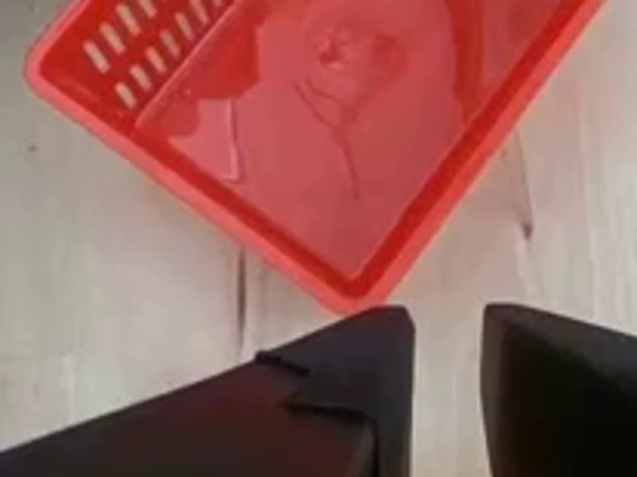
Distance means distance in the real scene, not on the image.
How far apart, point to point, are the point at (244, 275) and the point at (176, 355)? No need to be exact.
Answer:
~0.03 metres.
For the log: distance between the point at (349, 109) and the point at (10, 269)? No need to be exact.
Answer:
~0.11 metres.
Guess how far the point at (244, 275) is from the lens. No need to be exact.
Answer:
~0.28 metres.
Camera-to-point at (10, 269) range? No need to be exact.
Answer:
~0.29 metres.
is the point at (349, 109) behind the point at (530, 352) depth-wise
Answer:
Yes.
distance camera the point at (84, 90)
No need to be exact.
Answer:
~0.26 metres.
